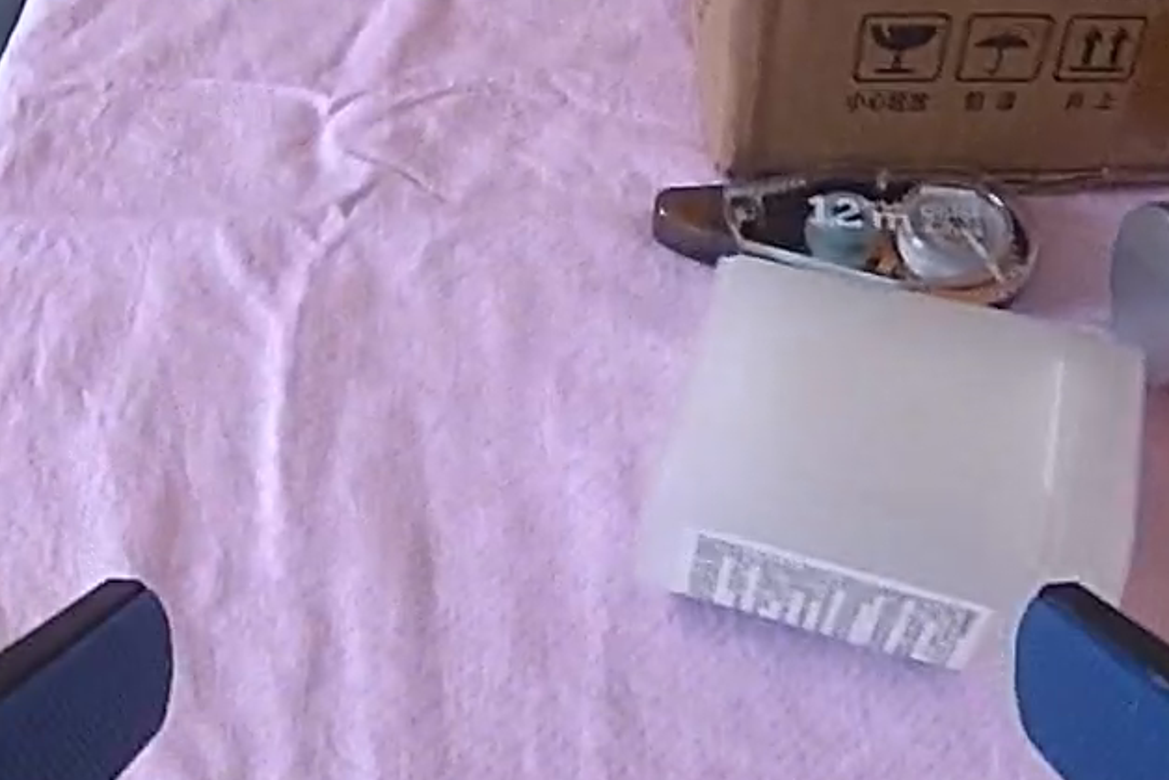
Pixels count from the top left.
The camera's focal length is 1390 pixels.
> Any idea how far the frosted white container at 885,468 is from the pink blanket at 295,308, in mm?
approx. 140 millimetres
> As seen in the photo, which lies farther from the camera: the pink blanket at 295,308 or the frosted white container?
the pink blanket
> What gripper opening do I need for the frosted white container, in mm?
approx. 79 millimetres
